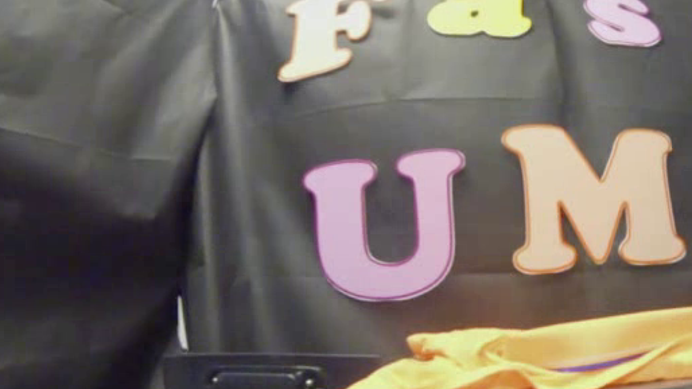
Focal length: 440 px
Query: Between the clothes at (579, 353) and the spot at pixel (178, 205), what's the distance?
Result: 78.3 cm.
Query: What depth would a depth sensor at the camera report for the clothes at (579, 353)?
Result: 23.8 cm.
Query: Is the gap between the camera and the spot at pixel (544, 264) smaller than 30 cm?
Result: Nope.
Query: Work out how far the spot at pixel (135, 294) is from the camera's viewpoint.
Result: 70.4 cm.
